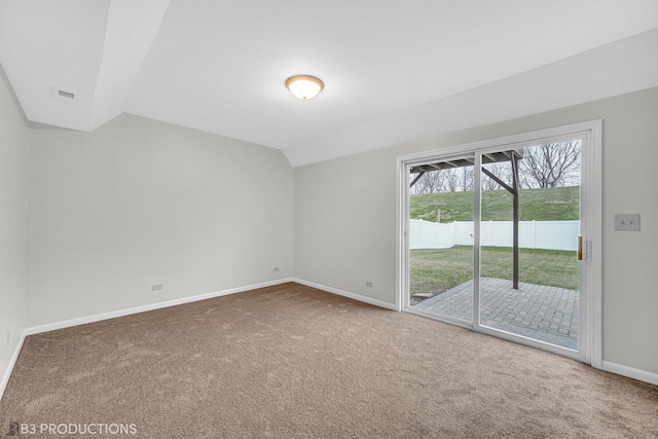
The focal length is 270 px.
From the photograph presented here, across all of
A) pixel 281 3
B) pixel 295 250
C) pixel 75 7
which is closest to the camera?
pixel 75 7

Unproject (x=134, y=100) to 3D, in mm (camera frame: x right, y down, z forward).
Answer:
(-2119, -1297, 2932)

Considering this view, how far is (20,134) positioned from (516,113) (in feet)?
15.2

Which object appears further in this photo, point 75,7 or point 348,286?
point 348,286

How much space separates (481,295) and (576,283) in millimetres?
815

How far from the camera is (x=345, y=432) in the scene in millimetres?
1553

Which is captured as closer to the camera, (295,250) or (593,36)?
(593,36)

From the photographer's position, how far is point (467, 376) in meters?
2.09

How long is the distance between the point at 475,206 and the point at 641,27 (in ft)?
5.66

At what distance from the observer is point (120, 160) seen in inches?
129

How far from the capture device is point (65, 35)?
1.49 m

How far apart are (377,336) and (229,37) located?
294 centimetres

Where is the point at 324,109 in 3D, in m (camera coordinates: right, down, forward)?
(-0.05, -1.30, 3.18)

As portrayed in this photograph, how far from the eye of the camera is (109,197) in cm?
320

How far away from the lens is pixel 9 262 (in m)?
2.14

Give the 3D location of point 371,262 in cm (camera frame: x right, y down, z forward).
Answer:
(62, 63, 394)

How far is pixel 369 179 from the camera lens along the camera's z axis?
3961mm

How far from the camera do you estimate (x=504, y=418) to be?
5.44 feet

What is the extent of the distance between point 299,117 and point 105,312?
10.8 feet

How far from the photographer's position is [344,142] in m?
4.04

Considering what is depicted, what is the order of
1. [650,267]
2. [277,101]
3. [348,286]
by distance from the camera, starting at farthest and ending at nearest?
[348,286]
[277,101]
[650,267]

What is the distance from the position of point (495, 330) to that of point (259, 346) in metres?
2.41
